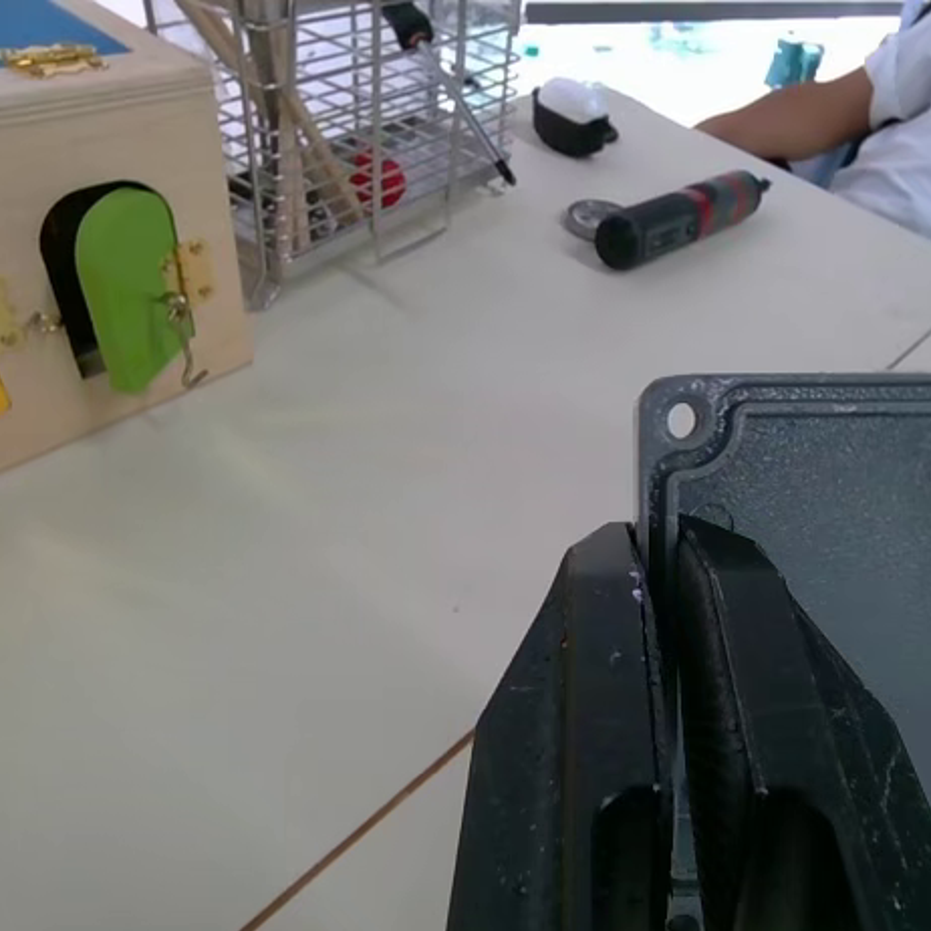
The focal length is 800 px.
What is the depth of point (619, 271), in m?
0.474
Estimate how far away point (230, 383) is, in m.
0.343
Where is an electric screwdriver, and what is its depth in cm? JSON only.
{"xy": [678, 220], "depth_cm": 47.6}
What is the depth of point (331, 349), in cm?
37.2
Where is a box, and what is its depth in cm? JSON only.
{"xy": [85, 283], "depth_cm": 26.1}
